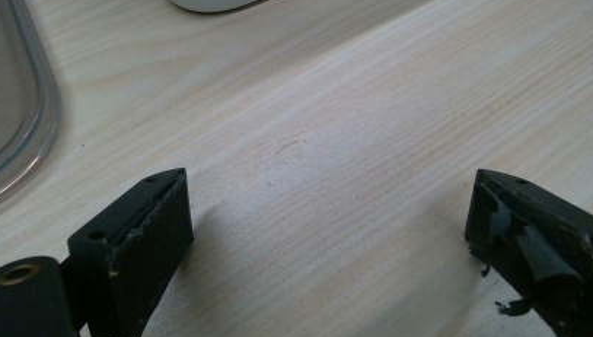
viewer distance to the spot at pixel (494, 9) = 15 centimetres
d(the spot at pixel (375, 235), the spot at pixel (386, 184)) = 2 centimetres
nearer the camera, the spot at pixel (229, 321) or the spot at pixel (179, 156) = The spot at pixel (229, 321)
